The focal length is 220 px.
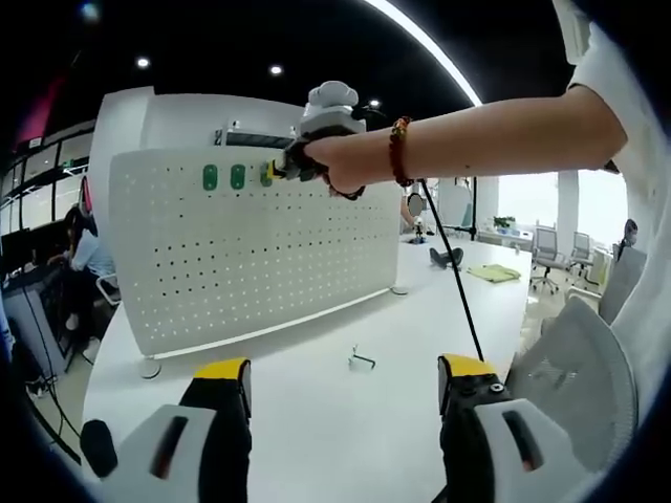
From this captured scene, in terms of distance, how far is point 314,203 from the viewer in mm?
453

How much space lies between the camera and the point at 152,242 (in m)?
0.26

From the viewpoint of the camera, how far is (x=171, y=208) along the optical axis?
0.28 m

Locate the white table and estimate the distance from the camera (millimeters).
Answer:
(346, 419), 234 millimeters

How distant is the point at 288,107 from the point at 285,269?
10.476 feet

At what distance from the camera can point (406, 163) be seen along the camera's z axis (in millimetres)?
162

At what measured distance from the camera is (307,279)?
0.48 m

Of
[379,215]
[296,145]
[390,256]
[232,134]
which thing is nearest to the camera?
[296,145]

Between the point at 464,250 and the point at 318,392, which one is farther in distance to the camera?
the point at 464,250

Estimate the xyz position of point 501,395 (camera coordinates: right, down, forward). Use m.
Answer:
(0.063, 0.054, 0.056)

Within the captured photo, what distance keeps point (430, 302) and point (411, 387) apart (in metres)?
0.35

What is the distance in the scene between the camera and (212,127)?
6.750 feet

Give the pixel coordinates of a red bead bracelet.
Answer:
(399, 152)

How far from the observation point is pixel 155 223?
262 millimetres

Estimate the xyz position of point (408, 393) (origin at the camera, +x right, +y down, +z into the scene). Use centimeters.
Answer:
(10.1, 20.6, 27.6)

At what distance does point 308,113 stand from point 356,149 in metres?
0.11

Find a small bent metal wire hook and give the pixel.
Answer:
(366, 359)

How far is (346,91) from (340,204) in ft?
0.97

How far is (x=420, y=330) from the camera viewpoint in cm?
45.3

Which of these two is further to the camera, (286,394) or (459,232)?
(459,232)
